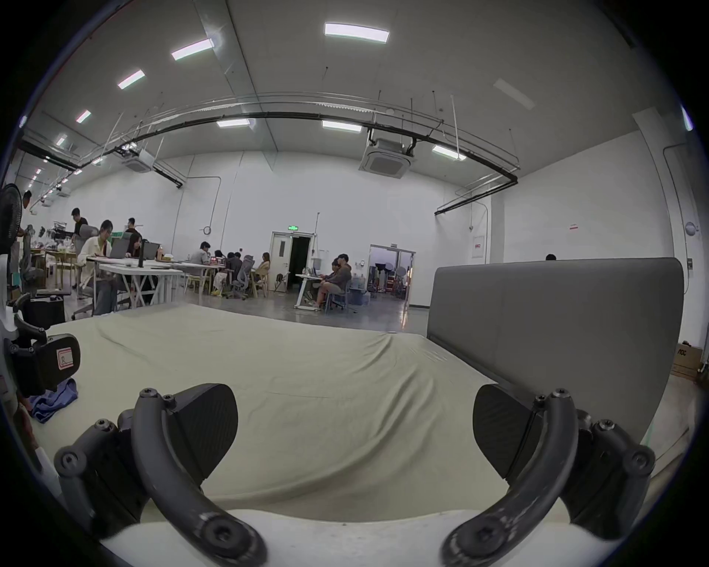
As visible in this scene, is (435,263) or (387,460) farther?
(435,263)

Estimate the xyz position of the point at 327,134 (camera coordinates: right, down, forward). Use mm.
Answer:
(-866, -4873, 5693)

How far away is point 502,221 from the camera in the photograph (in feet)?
21.62

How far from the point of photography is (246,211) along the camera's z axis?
22.084 feet

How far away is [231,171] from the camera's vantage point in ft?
21.38

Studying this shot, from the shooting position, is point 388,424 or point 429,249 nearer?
point 388,424

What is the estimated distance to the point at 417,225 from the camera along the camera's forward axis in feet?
24.76

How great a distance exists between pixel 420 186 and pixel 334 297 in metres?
5.77

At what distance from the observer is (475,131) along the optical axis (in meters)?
4.14

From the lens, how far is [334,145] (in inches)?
250.72

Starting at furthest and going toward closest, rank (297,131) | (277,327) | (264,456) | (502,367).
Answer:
1. (297,131)
2. (277,327)
3. (502,367)
4. (264,456)

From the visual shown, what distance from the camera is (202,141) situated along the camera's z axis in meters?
5.39

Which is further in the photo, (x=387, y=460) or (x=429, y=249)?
(x=429, y=249)

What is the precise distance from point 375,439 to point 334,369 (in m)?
0.39

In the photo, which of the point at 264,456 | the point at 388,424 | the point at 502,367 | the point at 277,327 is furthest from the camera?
the point at 277,327

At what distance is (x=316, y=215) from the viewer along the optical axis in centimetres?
708.4

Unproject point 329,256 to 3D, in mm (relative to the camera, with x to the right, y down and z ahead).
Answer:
(-868, -933, 7181)

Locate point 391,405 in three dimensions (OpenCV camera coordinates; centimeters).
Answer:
(10.8, 35.6, 54.3)

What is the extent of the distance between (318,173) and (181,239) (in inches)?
236.35

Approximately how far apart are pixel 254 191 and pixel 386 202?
4.94m

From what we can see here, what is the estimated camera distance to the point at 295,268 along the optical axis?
7.27 metres

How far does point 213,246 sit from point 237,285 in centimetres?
359.9

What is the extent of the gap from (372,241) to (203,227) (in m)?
6.46
